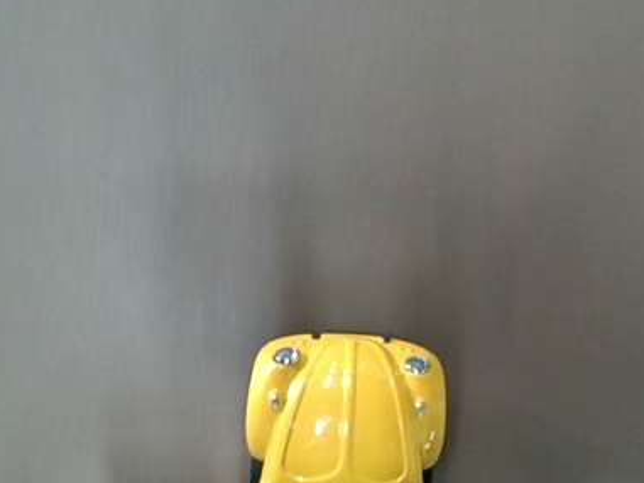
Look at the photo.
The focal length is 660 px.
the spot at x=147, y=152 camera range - 15.9 cm
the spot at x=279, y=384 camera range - 14.7 cm
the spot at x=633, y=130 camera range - 16.1 cm
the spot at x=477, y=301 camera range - 16.0 cm
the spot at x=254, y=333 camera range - 15.8 cm
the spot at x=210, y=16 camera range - 16.0 cm
